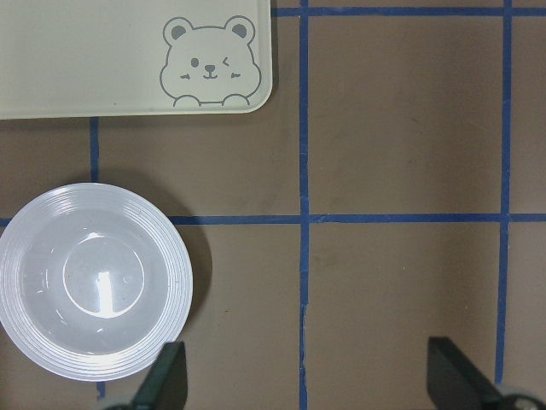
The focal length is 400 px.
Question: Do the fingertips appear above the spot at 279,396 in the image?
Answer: yes

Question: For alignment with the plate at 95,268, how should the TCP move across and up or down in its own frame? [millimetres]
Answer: left 224 mm; down 51 mm

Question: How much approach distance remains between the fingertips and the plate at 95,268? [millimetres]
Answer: 304 mm

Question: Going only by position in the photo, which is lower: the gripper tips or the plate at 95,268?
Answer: the gripper tips

